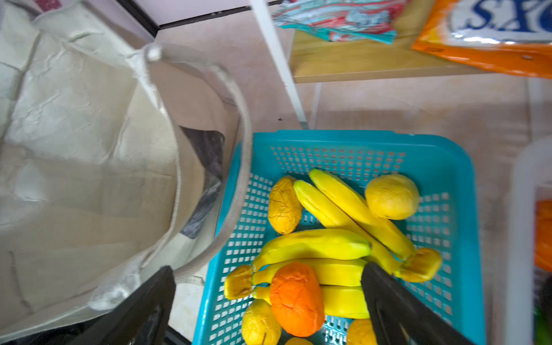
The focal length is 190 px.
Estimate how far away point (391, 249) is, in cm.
23.4
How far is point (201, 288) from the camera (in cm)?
36.4
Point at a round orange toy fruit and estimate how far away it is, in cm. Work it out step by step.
Pixel: (296, 291)
Opposite edges: (272, 305), (321, 295)
Span in pixels = √((321 - 272)² + (305 - 295)²) = 50 px
True span ≈ 5.8 cm
Distance = focal length × true span / span in pixels = 190 × 5.8 / 50 = 22.0 cm
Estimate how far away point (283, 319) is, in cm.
21.3
